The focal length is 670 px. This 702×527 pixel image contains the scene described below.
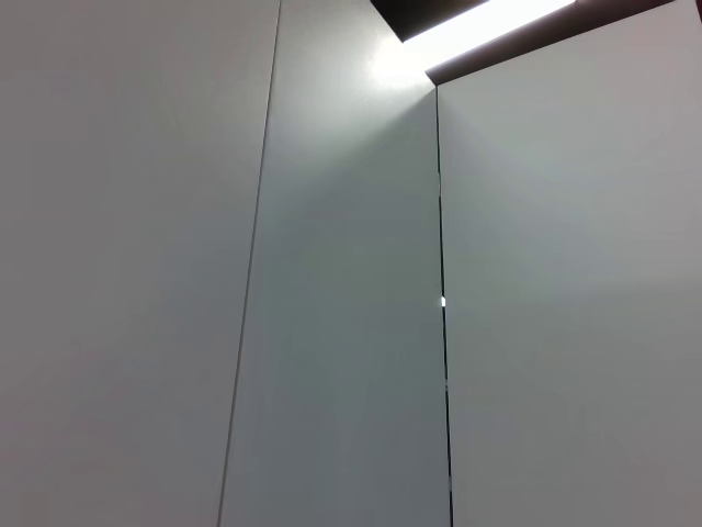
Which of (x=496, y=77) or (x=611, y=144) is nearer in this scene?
(x=611, y=144)

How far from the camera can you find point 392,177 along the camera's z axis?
3.115ft

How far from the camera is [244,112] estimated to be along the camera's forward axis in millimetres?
660

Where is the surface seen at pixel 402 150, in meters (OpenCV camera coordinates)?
(0.087, -0.173, 1.001)

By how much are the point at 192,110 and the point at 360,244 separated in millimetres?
299

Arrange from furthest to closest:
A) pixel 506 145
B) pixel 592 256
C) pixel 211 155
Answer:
pixel 506 145
pixel 592 256
pixel 211 155

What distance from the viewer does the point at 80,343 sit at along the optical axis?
0.45 m

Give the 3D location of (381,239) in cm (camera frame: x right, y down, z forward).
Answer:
(4.9, -3.5, 87.7)

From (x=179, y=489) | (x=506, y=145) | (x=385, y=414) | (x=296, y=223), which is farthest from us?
(x=506, y=145)

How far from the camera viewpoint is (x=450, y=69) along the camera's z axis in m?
2.85

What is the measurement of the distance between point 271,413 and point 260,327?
0.256 feet

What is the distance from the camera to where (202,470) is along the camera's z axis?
1.695ft

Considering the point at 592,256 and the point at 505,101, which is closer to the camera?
the point at 592,256

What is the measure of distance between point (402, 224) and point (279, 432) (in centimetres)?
42.3

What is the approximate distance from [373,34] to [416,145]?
179mm

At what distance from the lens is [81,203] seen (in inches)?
18.52

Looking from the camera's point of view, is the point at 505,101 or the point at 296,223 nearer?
the point at 296,223

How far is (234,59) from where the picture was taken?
2.167ft

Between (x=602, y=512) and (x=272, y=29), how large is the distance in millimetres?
662

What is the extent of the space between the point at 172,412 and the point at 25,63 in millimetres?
266

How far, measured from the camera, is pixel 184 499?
0.50 meters

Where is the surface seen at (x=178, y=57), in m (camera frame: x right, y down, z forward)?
(-0.145, -0.183, 0.589)

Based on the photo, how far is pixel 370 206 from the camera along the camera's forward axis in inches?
34.26
